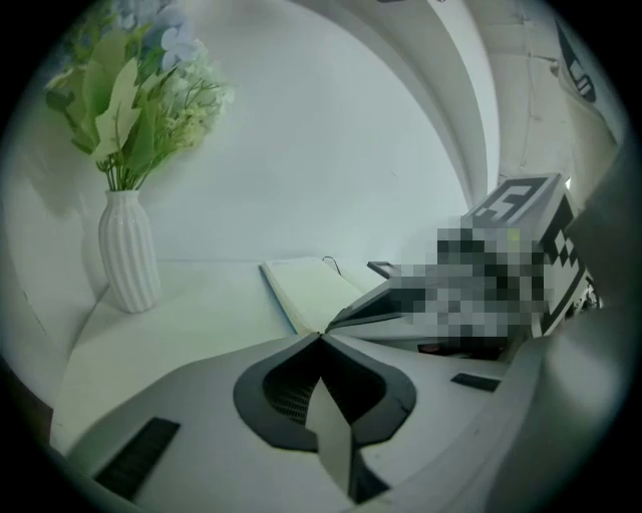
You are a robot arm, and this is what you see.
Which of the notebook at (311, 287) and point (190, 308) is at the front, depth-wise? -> Pretty sure it's point (190, 308).
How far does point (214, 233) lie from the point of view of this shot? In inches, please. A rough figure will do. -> 9 inches.
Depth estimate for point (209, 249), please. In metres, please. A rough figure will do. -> Approximately 0.22 metres.
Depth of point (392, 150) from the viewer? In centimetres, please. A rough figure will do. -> Depth: 34 centimetres.
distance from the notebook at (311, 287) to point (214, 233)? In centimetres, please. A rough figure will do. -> Close to 19 centimetres.
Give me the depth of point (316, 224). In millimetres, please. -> Looks like 321 millimetres.
